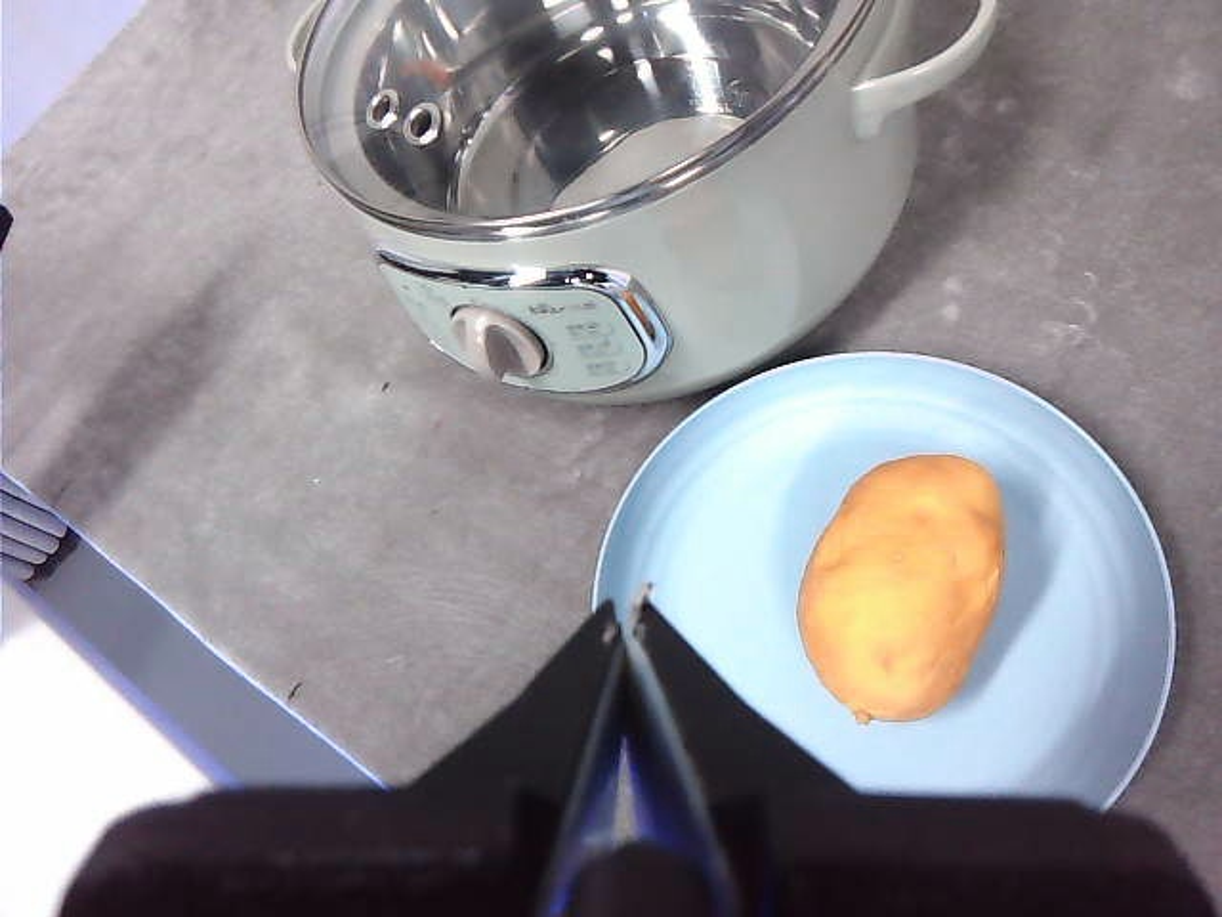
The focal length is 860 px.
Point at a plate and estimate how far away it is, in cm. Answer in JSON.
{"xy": [718, 520], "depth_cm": 36.0}
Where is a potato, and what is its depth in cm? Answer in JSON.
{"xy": [902, 583], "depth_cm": 27.2}
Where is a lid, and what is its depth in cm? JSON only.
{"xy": [464, 119], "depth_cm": 41.0}
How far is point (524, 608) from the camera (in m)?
0.375
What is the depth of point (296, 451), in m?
0.452
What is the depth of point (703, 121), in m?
0.443
